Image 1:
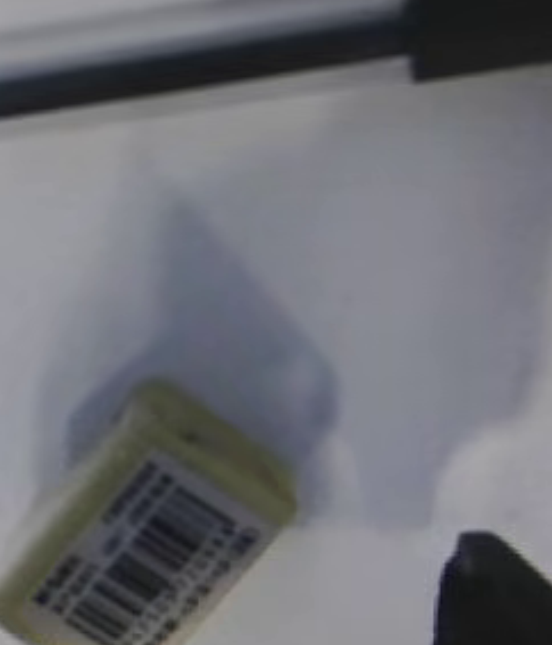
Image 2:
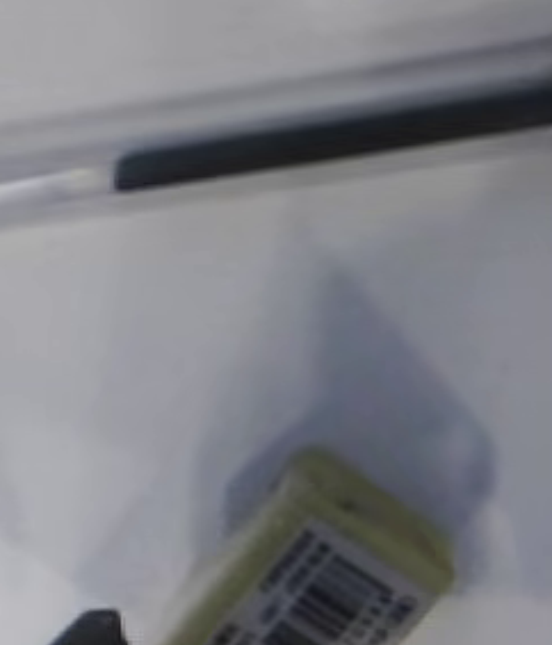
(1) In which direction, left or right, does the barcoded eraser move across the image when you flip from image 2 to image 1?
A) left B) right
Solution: A
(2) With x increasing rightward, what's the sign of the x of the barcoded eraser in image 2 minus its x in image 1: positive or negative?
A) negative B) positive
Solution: B
